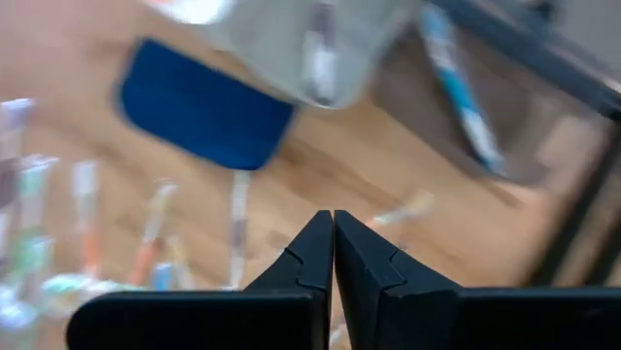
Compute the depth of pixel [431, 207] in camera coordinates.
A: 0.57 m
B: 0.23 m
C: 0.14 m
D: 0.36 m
D: 0.36 m
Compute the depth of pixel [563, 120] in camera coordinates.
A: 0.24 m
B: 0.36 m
B: 0.36 m
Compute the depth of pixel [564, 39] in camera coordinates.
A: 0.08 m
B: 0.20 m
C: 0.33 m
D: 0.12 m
C: 0.33 m
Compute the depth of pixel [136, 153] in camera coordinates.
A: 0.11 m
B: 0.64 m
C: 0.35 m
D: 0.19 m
C: 0.35 m
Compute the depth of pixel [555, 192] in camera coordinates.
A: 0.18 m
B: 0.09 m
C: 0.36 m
C: 0.36 m
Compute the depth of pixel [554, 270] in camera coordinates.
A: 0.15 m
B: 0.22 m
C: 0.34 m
C: 0.34 m
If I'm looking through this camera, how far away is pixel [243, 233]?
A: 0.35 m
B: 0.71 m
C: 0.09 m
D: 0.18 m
A: 0.35 m
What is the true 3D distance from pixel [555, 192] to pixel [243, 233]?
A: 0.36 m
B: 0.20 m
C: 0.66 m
A: 0.36 m
